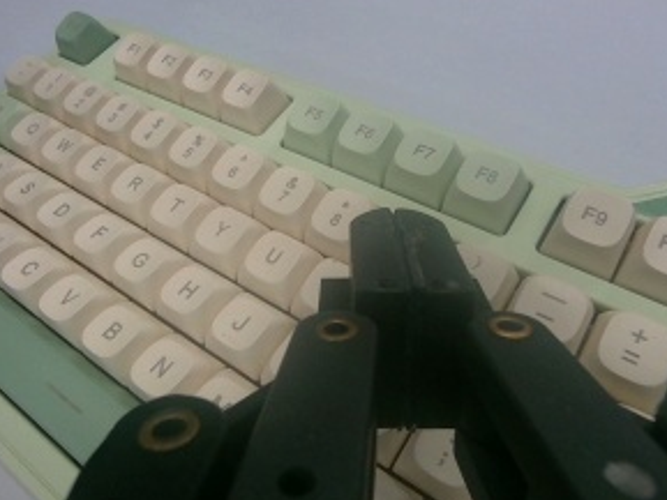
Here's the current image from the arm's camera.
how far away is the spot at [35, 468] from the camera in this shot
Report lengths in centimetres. The spot at [35, 468] sits 12.0cm from the camera.
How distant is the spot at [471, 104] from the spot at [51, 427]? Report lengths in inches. Measured point to point, the spot at [51, 427] and the spot at [471, 104] are 7.1in apart.
